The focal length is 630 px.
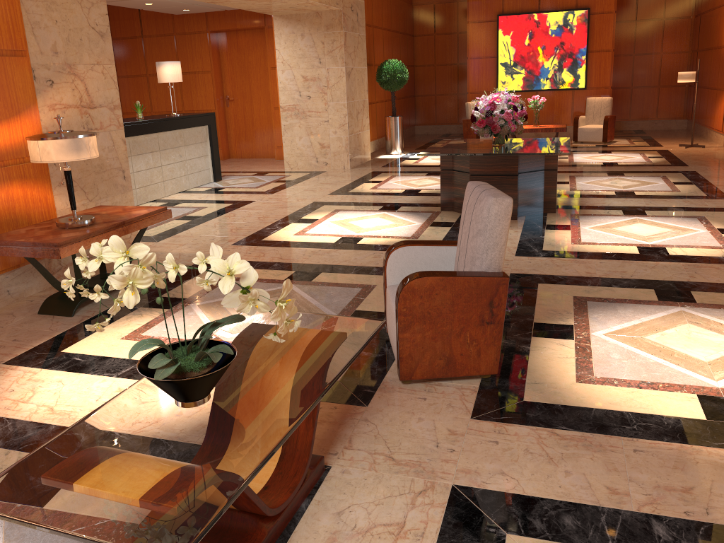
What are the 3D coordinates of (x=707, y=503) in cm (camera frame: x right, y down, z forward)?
(126, 94, 228)

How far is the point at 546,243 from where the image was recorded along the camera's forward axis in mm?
5850

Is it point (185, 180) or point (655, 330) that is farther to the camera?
point (185, 180)

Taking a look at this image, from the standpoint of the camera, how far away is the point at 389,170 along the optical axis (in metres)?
11.1

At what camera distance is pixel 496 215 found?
10.3 feet

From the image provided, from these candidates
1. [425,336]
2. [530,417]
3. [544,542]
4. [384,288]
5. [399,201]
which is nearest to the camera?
[544,542]

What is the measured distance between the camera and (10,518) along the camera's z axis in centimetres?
162

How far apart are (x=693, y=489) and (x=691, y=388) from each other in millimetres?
860

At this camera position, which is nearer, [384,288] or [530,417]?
[530,417]

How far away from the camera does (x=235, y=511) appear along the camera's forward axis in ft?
7.15

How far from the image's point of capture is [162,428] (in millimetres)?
2019

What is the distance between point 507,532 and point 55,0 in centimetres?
522

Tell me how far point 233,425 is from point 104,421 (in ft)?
1.47

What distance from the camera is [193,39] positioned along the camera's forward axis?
13.1 metres

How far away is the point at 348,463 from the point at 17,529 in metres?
1.26

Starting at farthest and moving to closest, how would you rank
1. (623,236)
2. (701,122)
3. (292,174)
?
1. (701,122)
2. (292,174)
3. (623,236)

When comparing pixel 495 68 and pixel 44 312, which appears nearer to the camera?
pixel 44 312

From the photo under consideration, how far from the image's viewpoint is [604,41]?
13.8 metres

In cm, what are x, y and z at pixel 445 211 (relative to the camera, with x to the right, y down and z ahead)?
(99, -41, 743)

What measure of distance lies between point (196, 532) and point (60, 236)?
131 inches

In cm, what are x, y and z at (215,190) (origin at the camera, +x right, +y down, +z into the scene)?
(-227, -87, 973)

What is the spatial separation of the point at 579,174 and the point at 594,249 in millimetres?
4381

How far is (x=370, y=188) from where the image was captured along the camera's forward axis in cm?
928
